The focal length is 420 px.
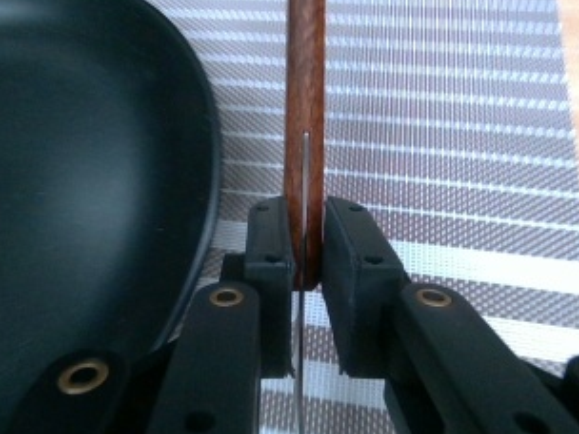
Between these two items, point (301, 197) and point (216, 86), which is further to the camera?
point (216, 86)

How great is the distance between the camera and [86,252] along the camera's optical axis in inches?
5.76

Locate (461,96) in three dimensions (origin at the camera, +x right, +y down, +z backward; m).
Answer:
(0.069, -0.049, -0.170)

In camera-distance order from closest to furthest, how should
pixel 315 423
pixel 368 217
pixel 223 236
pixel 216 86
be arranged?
1. pixel 368 217
2. pixel 315 423
3. pixel 223 236
4. pixel 216 86

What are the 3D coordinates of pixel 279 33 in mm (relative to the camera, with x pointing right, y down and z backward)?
(-5, -83, -186)

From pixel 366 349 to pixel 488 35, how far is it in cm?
15.7

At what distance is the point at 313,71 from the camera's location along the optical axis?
91 mm

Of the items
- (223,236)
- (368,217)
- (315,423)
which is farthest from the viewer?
(223,236)

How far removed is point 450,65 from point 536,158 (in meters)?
0.051

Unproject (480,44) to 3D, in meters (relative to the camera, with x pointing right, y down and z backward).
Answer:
(0.080, -0.072, -0.177)

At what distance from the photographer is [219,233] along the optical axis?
156 millimetres

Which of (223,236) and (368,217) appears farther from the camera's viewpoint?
(223,236)

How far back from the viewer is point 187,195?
140 mm

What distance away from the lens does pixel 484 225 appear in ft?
0.499

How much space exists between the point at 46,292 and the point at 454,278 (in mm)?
144

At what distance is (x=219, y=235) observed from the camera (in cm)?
15.6

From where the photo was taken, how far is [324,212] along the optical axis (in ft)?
0.331

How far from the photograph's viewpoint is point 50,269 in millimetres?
145

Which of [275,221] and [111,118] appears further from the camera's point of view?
[111,118]

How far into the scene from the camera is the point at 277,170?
163mm

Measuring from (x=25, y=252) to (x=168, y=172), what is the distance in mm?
62

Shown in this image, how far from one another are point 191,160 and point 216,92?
4.7 cm

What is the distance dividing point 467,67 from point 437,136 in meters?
0.035
